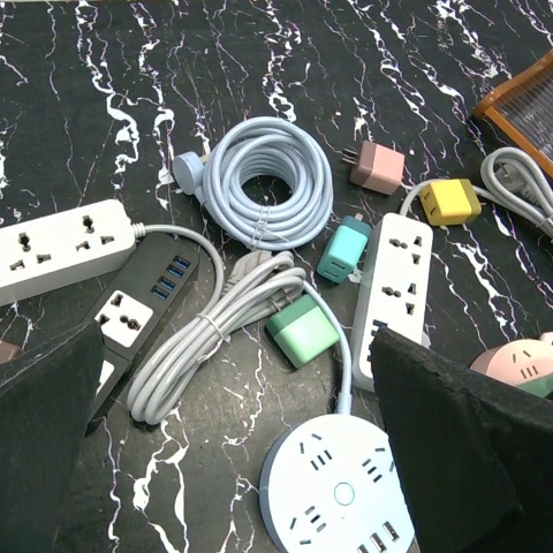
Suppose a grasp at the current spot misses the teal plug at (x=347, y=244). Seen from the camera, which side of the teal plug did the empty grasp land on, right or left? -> left
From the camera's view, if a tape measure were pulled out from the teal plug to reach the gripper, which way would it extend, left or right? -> left
